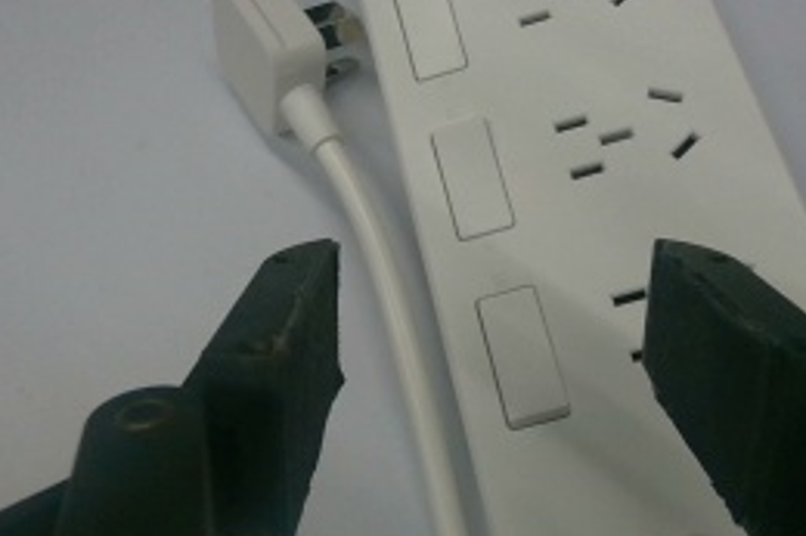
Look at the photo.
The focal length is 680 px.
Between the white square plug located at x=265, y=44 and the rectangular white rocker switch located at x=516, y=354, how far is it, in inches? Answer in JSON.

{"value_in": 3.9}

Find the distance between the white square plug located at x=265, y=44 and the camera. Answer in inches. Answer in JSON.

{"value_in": 6.6}

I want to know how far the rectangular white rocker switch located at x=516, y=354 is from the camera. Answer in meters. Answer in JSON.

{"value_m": 0.146}

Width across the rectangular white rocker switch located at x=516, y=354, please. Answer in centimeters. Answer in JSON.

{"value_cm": 1.4}

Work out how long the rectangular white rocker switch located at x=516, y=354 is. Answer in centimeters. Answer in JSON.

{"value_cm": 2.9}

